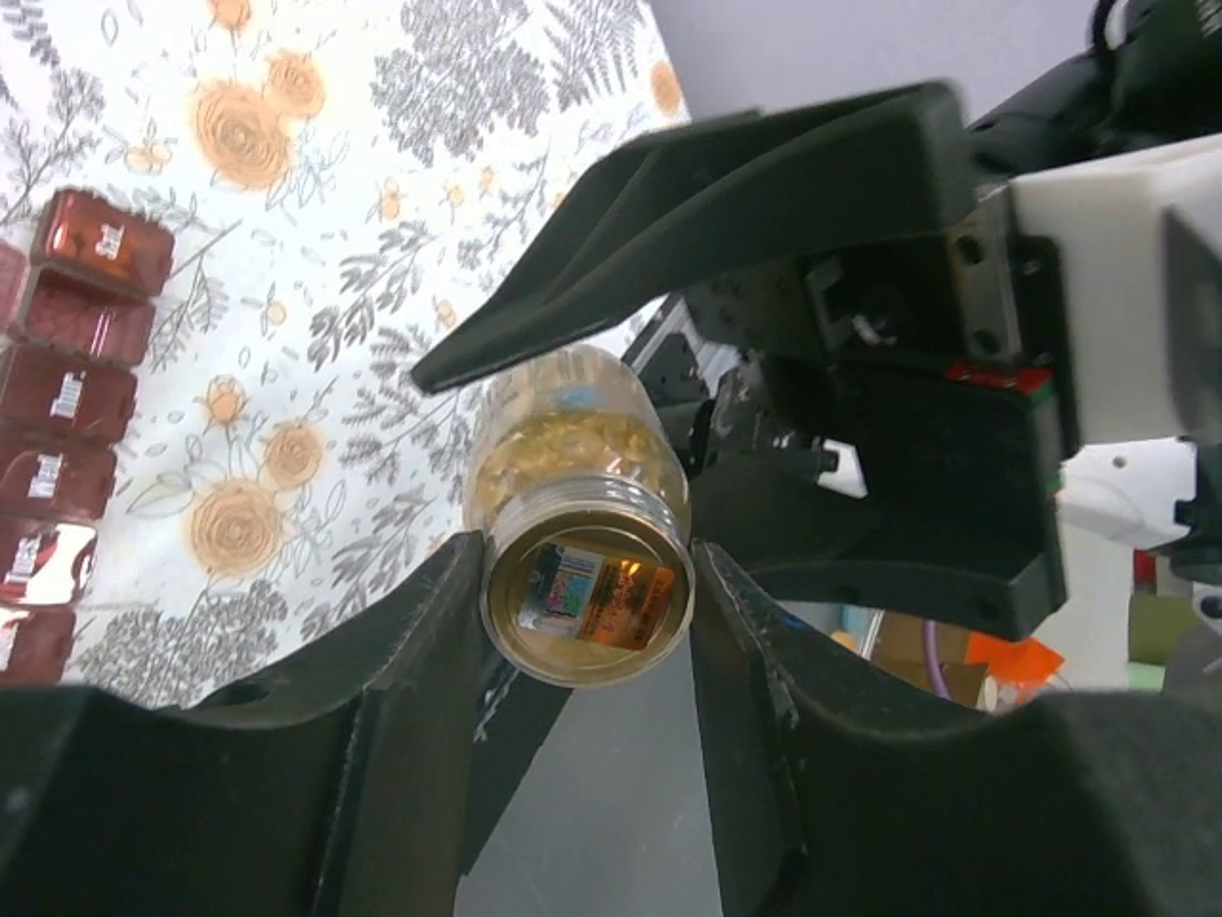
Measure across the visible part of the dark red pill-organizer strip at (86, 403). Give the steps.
Physical size ~ 13.8 cm
Edges: (86, 191), (86, 587)
Apparent size = 587 - 191 = 396 px
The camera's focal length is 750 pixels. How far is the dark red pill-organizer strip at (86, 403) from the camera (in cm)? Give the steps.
Depth = focal length * physical size / apparent size = 750 * 13.8 / 396 = 26.1 cm
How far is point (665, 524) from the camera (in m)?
0.138
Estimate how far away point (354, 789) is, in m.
0.068
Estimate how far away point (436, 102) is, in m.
0.407
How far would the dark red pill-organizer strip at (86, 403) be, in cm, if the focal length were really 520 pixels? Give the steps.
Depth = focal length * physical size / apparent size = 520 * 13.8 / 396 = 18.1 cm
